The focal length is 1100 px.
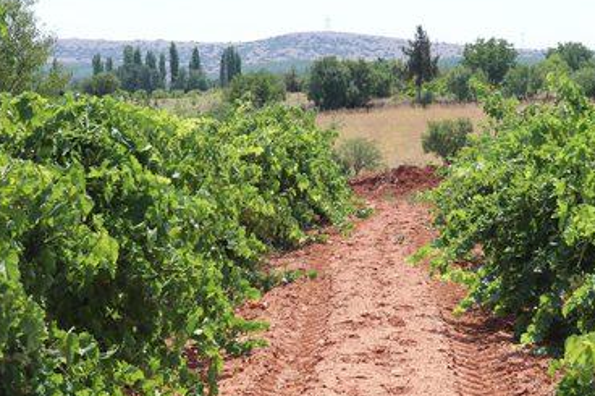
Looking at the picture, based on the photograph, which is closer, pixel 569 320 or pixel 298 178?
pixel 569 320

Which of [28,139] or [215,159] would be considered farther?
[215,159]

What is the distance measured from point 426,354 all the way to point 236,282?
188cm

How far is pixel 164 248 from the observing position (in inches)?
273

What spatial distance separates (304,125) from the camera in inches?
840

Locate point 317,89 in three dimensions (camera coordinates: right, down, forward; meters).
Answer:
(1.15, -6.13, 62.86)

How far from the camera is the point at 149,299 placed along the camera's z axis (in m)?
6.89

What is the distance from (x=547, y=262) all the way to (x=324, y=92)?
176 feet

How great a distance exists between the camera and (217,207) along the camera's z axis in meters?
9.94

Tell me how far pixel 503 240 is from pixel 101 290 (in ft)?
15.5

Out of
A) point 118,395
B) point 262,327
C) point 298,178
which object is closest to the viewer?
point 118,395

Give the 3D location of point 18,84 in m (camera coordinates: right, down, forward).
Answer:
(-7.93, -3.21, 31.72)

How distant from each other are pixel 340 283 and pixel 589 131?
4.18 m

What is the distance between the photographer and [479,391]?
8.12m

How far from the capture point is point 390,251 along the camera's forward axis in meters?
15.6

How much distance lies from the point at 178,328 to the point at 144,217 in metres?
0.76

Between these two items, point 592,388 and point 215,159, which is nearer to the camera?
point 592,388

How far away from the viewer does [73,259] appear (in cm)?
598

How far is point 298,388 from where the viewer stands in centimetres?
814

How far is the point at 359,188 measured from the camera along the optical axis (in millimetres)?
27427

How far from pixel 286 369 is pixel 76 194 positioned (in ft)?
12.2

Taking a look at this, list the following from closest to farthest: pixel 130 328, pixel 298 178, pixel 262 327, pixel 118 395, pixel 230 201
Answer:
pixel 118 395
pixel 130 328
pixel 262 327
pixel 230 201
pixel 298 178

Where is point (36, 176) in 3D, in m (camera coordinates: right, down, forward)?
(-1.22, -0.10, 5.20)
